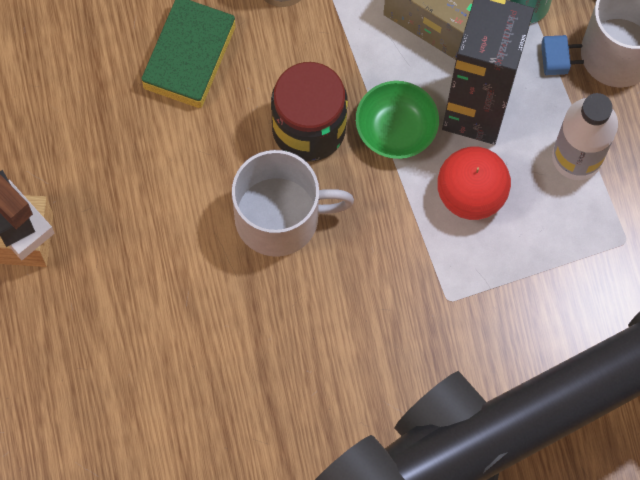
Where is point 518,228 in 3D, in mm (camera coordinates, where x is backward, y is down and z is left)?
(-2005, -12, -212)

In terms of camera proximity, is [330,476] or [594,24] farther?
[594,24]

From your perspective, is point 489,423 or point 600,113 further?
point 600,113

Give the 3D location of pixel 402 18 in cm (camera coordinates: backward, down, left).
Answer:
(-205.4, -24.2, -9.0)

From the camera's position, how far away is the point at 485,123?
1984 mm

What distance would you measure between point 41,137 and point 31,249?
6.41 inches

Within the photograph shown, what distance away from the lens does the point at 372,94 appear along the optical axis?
6.653 feet

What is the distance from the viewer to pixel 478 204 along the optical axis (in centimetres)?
195.1

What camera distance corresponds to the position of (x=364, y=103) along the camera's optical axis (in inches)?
79.70

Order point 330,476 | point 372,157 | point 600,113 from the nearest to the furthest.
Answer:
point 330,476, point 600,113, point 372,157

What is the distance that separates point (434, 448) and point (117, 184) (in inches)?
20.61

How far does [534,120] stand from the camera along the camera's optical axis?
2043 mm

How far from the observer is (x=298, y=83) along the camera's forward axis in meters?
1.946

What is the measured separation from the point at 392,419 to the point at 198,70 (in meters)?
0.431

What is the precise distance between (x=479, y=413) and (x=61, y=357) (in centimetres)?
48.2

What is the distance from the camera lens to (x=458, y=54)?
6.035ft

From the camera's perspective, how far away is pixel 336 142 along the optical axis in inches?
78.76
